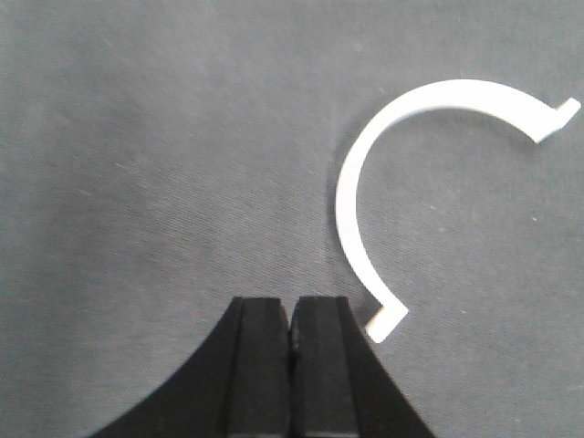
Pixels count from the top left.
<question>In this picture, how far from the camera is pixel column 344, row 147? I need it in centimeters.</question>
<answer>29.7 centimeters</answer>
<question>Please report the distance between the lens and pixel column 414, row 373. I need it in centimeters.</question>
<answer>27.4 centimeters</answer>
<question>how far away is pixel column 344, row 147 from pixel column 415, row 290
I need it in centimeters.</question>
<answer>10.2 centimeters</answer>
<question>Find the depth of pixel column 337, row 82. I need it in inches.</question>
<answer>12.0 inches</answer>
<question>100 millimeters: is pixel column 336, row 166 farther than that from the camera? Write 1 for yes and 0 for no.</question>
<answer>1</answer>
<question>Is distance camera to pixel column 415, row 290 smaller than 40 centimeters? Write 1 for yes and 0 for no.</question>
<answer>1</answer>
